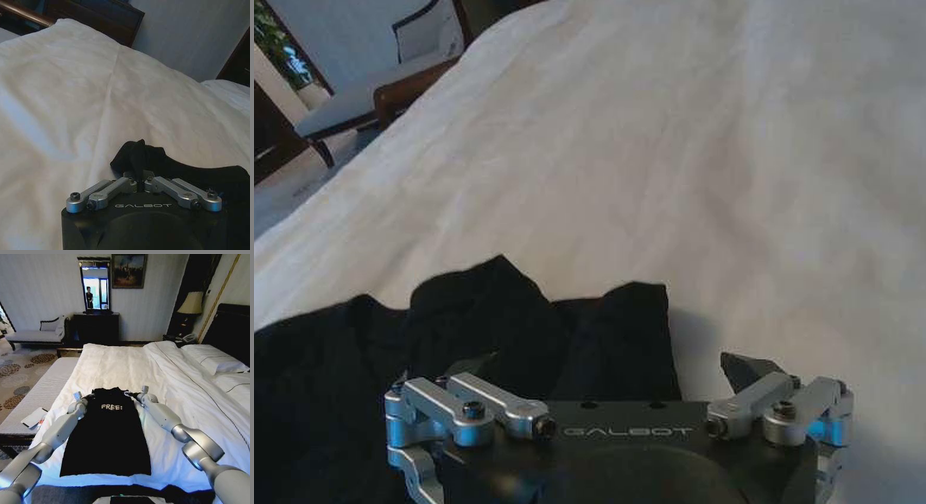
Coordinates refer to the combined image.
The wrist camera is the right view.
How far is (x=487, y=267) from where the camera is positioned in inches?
10.77

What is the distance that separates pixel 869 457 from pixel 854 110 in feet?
0.762

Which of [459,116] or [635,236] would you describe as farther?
[459,116]

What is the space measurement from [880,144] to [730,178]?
8.7cm

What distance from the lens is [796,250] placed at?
246 mm

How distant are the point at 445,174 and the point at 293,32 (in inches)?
164.31

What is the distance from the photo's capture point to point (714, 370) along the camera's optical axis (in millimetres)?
216

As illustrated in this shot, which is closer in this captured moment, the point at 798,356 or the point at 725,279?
the point at 798,356

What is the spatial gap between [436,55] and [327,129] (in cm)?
97.2

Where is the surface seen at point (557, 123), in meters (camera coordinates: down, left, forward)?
(-0.138, 0.035, 0.502)

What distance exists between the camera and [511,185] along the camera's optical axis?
0.429 m

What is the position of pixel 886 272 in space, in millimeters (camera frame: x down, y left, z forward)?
(9, -138, 214)

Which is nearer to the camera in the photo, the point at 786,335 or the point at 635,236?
the point at 786,335

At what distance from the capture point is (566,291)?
0.293 m

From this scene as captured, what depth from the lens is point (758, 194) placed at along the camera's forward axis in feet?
0.943

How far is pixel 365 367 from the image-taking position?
309 millimetres

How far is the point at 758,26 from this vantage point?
48.0 centimetres

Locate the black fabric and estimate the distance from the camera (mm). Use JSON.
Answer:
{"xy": [537, 324], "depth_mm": 251}
